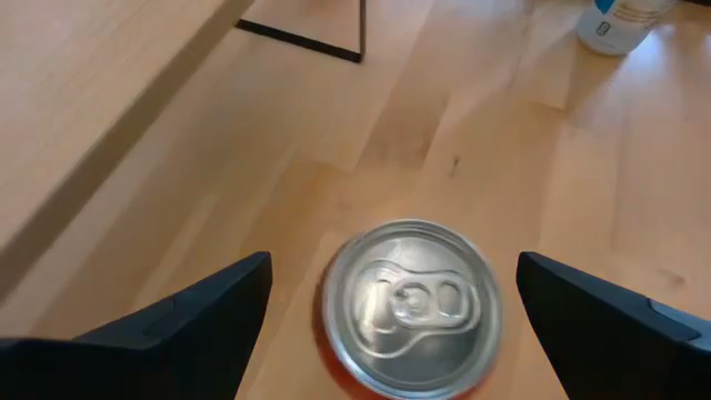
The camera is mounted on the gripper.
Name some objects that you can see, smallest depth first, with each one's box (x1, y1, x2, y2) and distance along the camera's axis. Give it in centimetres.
1. white can: [577, 0, 675, 56]; 30.6 cm
2. black metal frame: [236, 0, 367, 63]; 34.6 cm

